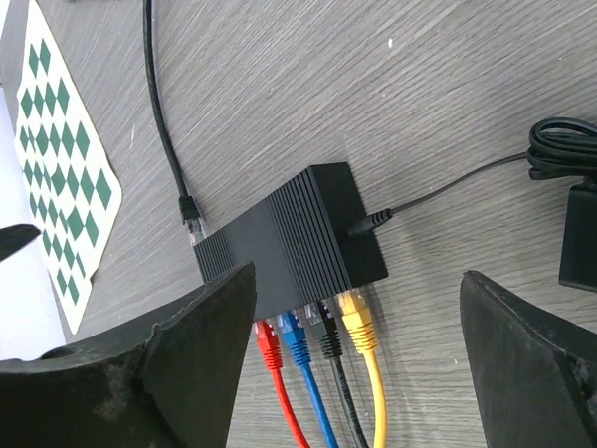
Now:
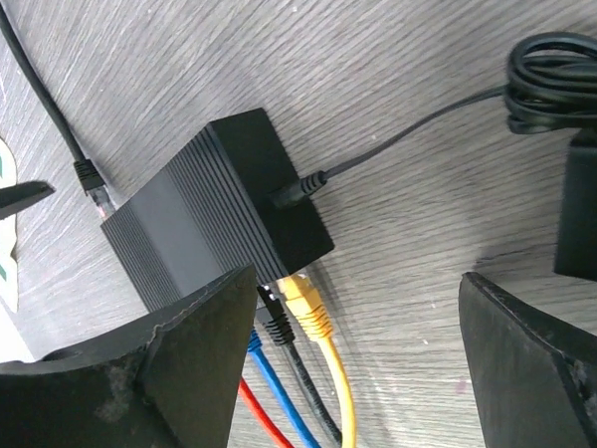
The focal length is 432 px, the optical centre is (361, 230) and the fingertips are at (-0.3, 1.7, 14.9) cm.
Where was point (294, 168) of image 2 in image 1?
[365, 210]
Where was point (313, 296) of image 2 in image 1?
[366, 313]
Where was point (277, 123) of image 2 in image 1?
[356, 175]
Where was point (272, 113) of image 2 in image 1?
[353, 167]
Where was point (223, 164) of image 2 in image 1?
[314, 197]
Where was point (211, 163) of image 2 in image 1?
[305, 196]
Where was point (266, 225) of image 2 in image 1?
[340, 248]
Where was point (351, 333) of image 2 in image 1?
[392, 353]
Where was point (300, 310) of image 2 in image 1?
[354, 324]
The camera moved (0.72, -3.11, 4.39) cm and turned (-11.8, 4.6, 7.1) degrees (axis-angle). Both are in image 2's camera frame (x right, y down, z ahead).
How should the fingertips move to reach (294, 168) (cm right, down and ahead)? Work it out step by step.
Match in image 1: (365, 210)
Lens distortion: small
With the camera's turn undone = (365, 210) rotated by (11.8, -4.6, -7.1) degrees = (322, 121)
Shift in y = 121 - 168 = -47 px
Pixels from centre = 121 - 230 = -109 px
Depth = (focal length · move down - pixels from centre · move ahead) / shift = (432 · (-3.11) - (-109) · 4.39) / (-47) = (-1343.52 - (-478.51)) / (-47) = -865.01 / (-47) = 18.4 cm
Right of the camera = (x - centre x) · depth / focal length = (294 - 361) · 18.4 / 432 = -2.9 cm
Down from the camera = (y - centre y) · depth / focal length = (168 - 230) · 18.4 / 432 = -2.6 cm
From the fingertips = (right, down, depth) - fingertips = (-2.9, -2.6, 18.4) - (-0.3, 1.7, 14.9) = (-2.6, -4.3, 3.5) cm
Between the fingers? no
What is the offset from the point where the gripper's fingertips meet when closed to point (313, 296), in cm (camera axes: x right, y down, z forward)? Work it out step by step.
Match in image 1: (366, 313)
Lens distortion: small
With the camera's turn undone = (366, 313) rotated by (11.8, -4.6, -7.1) degrees = (336, 224)
Shift in y = 224 - 296 = -72 px
Pixels from centre = 224 - 230 = -6 px
Depth = (focal length · move down - pixels from centre · move ahead) / shift = (432 · (-3.11) - (-6) · 4.39) / (-72) = (-1343.52 - (-26.34)) / (-72) = -1317.18 / (-72) = 18.3 cm
Right of the camera = (x - centre x) · depth / focal length = (313 - 361) · 18.3 / 432 = -2.0 cm
Down from the camera = (y - centre y) · depth / focal length = (296 - 230) · 18.3 / 432 = 2.8 cm
From the fingertips = (right, down, depth) - fingertips = (-2.0, 2.8, 18.3) - (-0.3, 1.7, 14.9) = (-1.7, 1.1, 3.4) cm
Between the fingers? no
